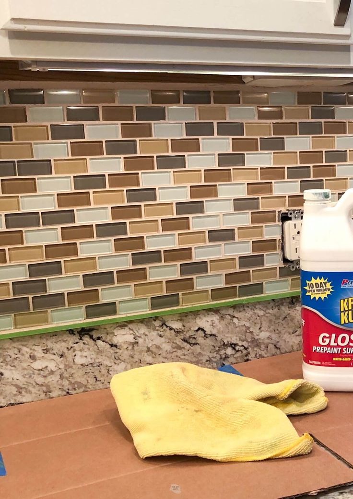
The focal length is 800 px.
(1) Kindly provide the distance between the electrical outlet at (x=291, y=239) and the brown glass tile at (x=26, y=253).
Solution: approximately 1.4 ft
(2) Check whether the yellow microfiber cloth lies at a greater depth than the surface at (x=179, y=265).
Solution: nope
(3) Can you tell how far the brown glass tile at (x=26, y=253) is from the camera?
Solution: approximately 3.8 ft
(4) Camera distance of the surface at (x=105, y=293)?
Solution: approximately 4.0 ft
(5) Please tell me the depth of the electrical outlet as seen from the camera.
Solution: approximately 4.3 ft
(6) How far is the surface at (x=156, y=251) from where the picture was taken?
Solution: approximately 4.0 ft
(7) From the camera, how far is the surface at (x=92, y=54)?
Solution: approximately 3.2 ft
